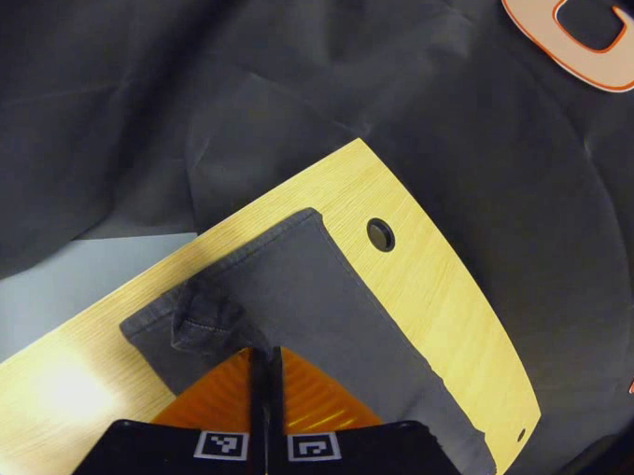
Q: Is it more than 1200 millimeters from the camera to point (61,285)?
A: No
Q: Is it more than 1100 millimeters from the camera to point (138,201)?
A: No
Q: Is it more than 200 millimeters from the camera to point (335,412)?
A: No
Q: Is it more than 200 millimeters from the camera to point (459,206)?
A: Yes
Q: Is it more than 600 millimeters from the camera to point (105,244)?
A: Yes
Q: Is it more than 140 millimeters from the camera to point (320,443)?
A: No
Q: Find the distance between point (172,215) and the camera.
A: 861 millimeters
Q: How far is point (105,244) to point (335,412)?
A: 1011 millimeters
